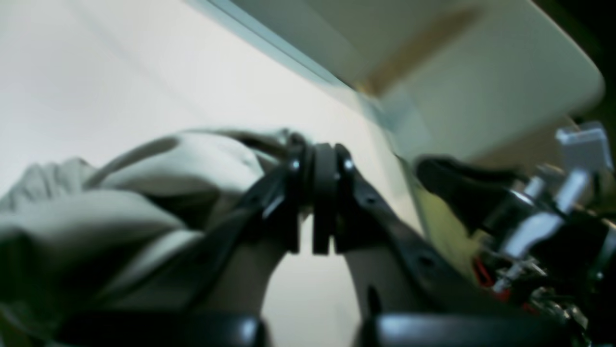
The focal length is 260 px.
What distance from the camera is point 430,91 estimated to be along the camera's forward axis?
0.81 m

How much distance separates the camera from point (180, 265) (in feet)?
0.20

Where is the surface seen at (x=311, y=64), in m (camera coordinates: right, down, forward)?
(-0.006, -0.306, 0.715)

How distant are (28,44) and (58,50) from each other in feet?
0.08

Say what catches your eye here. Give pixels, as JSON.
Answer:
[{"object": "t-shirt", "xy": [144, 192]}]

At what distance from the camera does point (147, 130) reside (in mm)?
306

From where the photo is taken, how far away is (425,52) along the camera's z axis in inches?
33.23

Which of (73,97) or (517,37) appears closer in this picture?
(73,97)

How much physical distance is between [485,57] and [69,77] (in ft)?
2.93

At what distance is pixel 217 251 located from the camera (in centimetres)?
6.4

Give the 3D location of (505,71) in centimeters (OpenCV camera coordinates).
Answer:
(50.6, -27.8, 68.4)

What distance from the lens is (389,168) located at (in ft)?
2.28

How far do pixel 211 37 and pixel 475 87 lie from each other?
2.250ft

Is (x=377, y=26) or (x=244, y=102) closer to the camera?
(x=244, y=102)

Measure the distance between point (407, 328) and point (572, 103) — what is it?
0.81 m

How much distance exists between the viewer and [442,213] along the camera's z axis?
77.1 centimetres

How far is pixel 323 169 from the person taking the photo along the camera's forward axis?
101 millimetres
